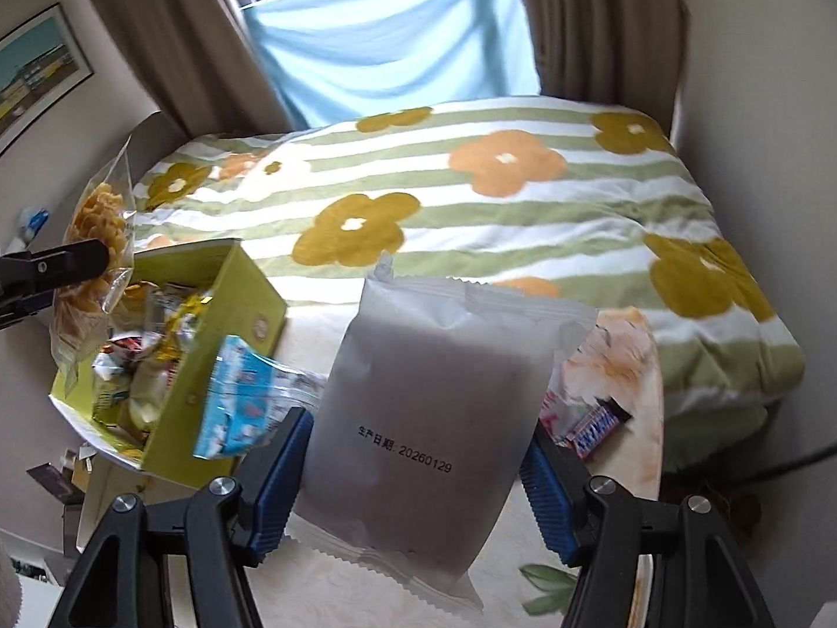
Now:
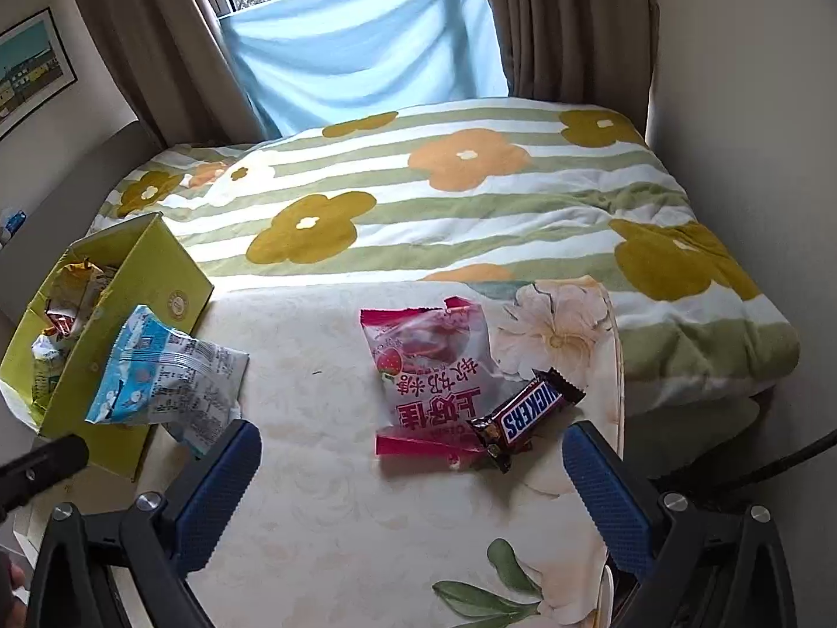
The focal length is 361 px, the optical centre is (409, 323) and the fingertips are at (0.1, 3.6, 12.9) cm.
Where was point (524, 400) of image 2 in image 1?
[590, 423]
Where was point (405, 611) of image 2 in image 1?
[498, 590]
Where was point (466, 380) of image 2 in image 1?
[548, 408]
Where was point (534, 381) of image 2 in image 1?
[596, 407]
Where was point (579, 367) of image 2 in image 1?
[628, 393]
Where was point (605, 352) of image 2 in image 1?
[649, 382]
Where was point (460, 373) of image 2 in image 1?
[543, 402]
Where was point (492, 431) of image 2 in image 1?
[570, 449]
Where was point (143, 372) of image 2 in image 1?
[252, 406]
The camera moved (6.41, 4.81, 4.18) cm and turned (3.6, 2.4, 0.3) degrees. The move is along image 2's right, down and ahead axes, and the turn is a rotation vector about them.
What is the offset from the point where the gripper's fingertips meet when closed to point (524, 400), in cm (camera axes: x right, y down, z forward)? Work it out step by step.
In image 1: (590, 423)
Lens distortion: too large to triangulate
Estimated depth ~ 21.4 cm
Right of the camera ~ 7.2 cm
Down from the camera ~ 4.8 cm
Offset = (right, down, depth) - fingertips = (7.2, 4.8, 21.4) - (0.1, 3.6, 12.9) = (7.1, 1.2, 8.5) cm
Between the fingers? no
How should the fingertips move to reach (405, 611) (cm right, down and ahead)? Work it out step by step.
In image 1: (498, 590)
Lens distortion: too large to triangulate
Estimated depth ~ 16.6 cm
Right of the camera ~ -0.3 cm
Down from the camera ~ 17.4 cm
Offset = (right, down, depth) - fingertips = (-0.3, 17.4, 16.6) - (0.1, 3.6, 12.9) = (-0.4, 13.8, 3.7) cm
Between the fingers? no
